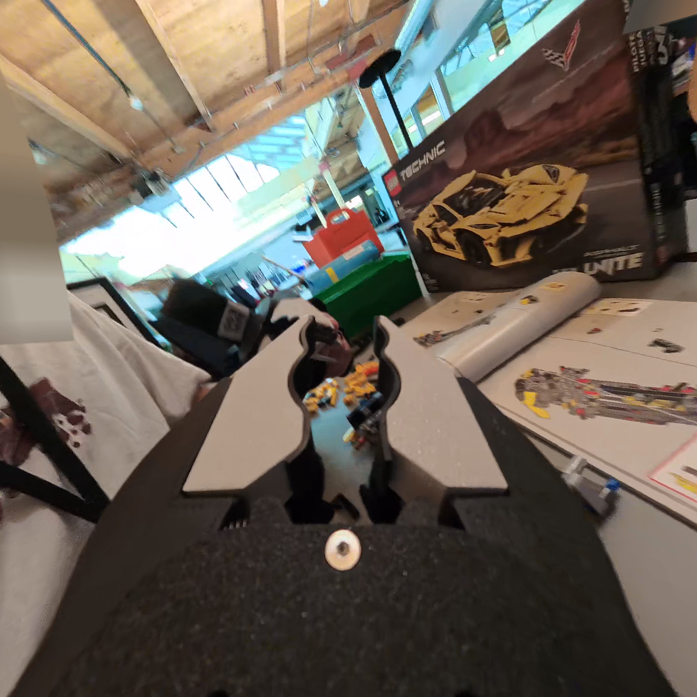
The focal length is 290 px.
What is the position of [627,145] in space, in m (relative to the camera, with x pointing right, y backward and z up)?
(0.259, -0.272, 0.189)

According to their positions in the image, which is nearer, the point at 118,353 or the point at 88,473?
the point at 88,473

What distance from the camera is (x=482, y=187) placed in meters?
0.410

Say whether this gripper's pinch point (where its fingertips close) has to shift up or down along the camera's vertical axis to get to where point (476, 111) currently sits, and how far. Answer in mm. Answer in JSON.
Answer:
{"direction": "up", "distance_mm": 281}

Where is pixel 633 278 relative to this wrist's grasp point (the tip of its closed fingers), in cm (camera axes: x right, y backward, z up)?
(31.8, -17.3, 6.3)

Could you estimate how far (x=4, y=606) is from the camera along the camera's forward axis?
0.200m

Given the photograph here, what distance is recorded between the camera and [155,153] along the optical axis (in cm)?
428.1

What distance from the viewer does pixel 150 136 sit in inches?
162.35

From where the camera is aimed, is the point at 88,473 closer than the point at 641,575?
No

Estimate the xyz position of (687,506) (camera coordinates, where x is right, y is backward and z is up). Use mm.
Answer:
(171, -148, -80)

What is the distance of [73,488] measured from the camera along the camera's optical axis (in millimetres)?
263

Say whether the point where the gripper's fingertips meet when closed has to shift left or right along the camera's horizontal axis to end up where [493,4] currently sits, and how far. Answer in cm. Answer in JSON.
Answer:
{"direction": "right", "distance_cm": 186.2}

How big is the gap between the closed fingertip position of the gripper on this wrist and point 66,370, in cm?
33.8

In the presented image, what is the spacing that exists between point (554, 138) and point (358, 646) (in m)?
0.441

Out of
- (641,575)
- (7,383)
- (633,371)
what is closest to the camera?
(641,575)

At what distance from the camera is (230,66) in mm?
3769

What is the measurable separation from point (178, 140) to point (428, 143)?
17.840 feet

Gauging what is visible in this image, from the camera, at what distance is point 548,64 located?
0.286 meters

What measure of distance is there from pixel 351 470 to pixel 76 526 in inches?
9.65

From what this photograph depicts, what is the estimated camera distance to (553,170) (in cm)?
33.1

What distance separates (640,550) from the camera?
14.5 centimetres

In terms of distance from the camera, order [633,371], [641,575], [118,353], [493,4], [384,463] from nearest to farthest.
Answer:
[384,463] < [641,575] < [633,371] < [118,353] < [493,4]

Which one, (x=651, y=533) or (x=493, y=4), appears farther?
(x=493, y=4)

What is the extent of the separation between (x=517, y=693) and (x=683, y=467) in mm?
209

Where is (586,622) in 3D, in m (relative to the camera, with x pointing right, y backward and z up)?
(0.037, -0.045, -0.042)

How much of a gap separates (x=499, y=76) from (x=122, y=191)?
5562 mm

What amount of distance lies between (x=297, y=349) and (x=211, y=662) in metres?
0.080
